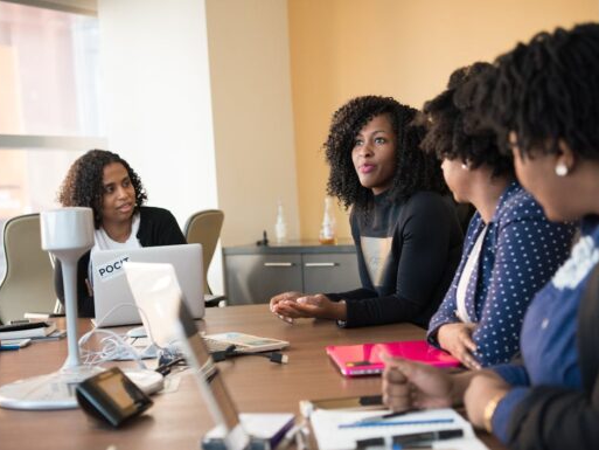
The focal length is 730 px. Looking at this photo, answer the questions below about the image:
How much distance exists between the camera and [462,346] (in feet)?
5.16

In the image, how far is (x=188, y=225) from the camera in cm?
379

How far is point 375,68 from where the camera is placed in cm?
480

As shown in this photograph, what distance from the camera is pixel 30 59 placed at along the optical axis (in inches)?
189

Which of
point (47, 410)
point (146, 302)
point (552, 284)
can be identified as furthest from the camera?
point (146, 302)

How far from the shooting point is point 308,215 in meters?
5.08

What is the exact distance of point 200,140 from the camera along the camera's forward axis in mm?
4623

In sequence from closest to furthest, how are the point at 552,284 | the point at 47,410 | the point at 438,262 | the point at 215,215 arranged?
the point at 552,284, the point at 47,410, the point at 438,262, the point at 215,215

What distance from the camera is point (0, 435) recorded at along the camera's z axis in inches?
51.7

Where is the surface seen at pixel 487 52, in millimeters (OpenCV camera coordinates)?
(1123, -1033, 4397)

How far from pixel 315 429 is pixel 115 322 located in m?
1.34

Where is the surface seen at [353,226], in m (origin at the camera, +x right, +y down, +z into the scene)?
(0.20, 0.00, 2.66)

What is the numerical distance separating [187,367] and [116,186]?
1694mm

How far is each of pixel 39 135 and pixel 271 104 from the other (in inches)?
61.6

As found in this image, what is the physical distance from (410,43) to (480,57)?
1.54 ft

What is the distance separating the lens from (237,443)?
3.47 feet

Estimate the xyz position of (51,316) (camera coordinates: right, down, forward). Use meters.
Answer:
(-0.98, 0.36, 2.85)

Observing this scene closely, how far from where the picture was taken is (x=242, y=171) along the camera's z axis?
474 cm

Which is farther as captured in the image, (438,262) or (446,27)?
(446,27)

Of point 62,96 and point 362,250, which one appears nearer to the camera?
point 362,250

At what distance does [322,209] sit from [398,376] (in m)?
3.77

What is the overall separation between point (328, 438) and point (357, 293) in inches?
53.2

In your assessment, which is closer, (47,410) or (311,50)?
(47,410)
